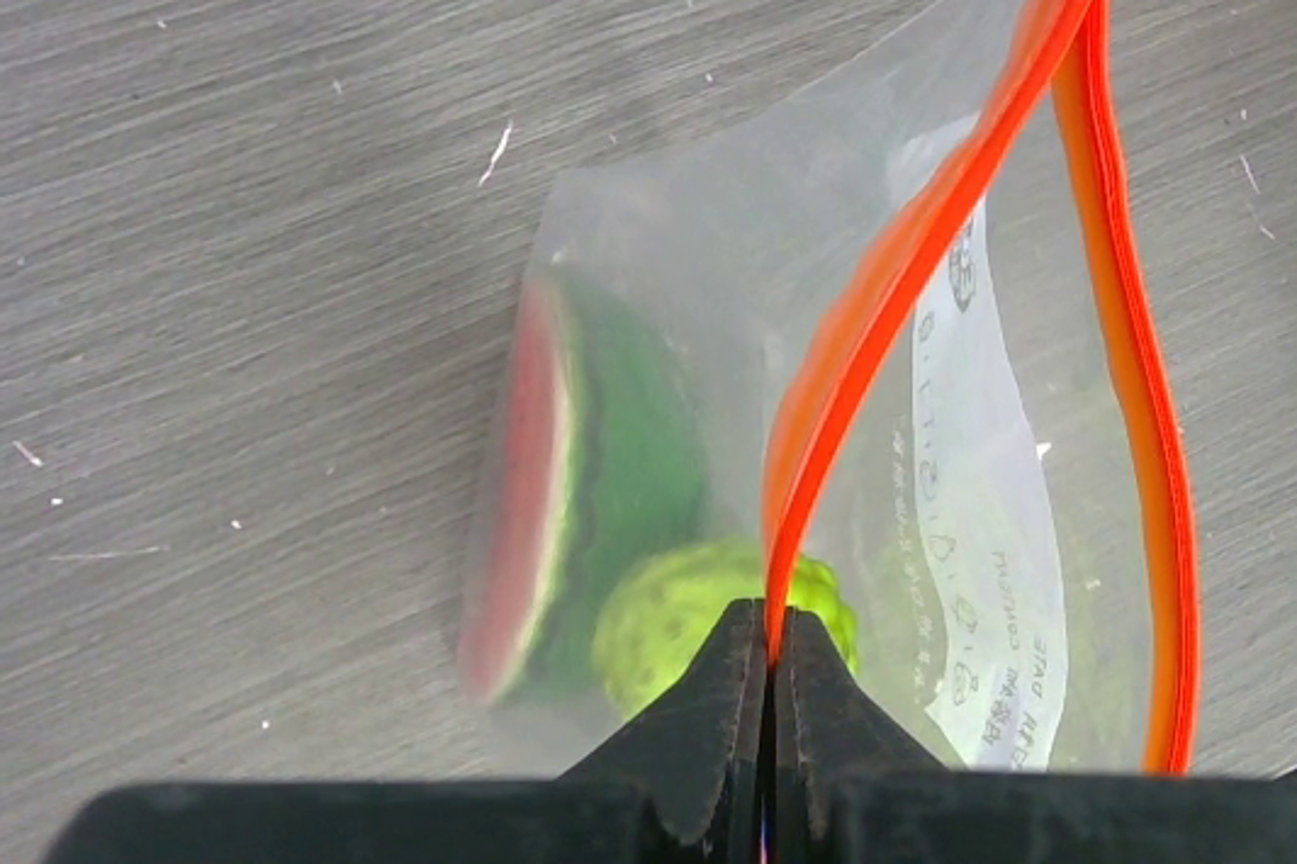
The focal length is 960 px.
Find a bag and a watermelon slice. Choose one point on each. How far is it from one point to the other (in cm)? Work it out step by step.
Bag: pixel (831, 247), depth ≈ 37.1 cm
Watermelon slice: pixel (602, 483), depth ≈ 35.9 cm
Difference across the image ≈ 12.6 cm
Depth difference = 37.1 - 35.9 = 1.2 cm
Total distance = √(difference across the image² + depth difference²) = √(12.6² + 1.2²) = 12.7 cm
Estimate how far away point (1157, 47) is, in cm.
39.3
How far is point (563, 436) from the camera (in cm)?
35.2
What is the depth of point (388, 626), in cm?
34.8
